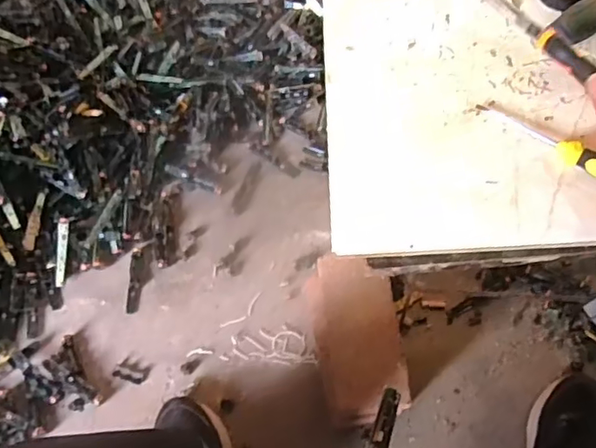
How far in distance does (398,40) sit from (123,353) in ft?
1.993

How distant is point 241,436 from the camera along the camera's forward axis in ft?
2.570

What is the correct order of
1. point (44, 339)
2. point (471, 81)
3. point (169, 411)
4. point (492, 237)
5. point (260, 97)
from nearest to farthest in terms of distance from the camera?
point (492, 237)
point (471, 81)
point (169, 411)
point (44, 339)
point (260, 97)

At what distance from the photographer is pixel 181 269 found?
2.946 ft

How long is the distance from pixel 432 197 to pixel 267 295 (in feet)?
1.586

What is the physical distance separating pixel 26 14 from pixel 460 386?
974mm

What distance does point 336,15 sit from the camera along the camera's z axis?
502mm

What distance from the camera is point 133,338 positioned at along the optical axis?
0.858 meters

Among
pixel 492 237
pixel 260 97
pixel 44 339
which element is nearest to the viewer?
pixel 492 237

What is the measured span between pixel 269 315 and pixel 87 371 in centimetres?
26.8

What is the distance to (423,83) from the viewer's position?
1.556ft

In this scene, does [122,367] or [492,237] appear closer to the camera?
[492,237]

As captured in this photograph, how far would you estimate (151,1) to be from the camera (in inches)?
42.67

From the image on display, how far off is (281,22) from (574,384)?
2.545ft

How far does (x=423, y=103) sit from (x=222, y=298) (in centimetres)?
51.3

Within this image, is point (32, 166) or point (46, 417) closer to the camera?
point (46, 417)

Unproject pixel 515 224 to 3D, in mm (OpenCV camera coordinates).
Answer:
(169, 1, 414)

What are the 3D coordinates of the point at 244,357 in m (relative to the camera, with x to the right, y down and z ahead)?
(-0.076, 0.197, 0.831)

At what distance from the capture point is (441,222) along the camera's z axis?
418mm

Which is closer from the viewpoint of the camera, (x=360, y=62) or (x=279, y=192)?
(x=360, y=62)

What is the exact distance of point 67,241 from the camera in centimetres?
90.4

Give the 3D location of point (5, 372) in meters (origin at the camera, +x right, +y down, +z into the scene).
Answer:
(-0.410, 0.212, 0.840)

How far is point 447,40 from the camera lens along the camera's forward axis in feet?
1.610
